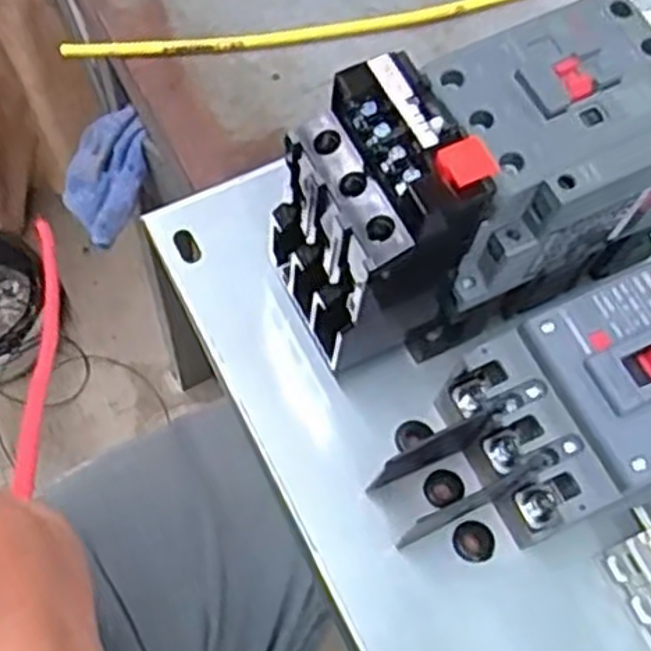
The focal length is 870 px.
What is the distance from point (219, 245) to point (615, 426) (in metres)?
0.199

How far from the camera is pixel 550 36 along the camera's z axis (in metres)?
0.346

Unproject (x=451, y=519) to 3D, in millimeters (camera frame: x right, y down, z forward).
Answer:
(53, 84, 377)

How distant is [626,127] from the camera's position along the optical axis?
332 mm

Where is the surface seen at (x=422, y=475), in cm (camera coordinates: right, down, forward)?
(4.2, 6.6, 38.4)

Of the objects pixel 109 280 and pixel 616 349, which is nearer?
pixel 616 349

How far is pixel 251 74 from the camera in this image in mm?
480

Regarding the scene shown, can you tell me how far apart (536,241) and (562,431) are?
0.239 feet

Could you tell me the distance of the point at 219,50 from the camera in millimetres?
487

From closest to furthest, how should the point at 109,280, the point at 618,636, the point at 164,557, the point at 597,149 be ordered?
the point at 597,149, the point at 618,636, the point at 164,557, the point at 109,280

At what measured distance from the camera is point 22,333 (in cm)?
101.0

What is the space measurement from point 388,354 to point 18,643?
0.272 m

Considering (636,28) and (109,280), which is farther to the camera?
(109,280)

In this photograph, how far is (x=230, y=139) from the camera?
461 millimetres

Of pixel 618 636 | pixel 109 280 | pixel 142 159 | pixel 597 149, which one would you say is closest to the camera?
pixel 597 149

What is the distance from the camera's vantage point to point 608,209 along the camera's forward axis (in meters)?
0.346

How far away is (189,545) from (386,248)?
0.864ft

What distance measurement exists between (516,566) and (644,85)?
195 millimetres

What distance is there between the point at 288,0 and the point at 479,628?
1.148 feet

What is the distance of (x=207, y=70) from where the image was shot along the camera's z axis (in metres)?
0.483

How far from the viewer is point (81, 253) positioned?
1.147 meters

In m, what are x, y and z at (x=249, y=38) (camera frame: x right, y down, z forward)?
(-0.043, -0.158, 0.490)
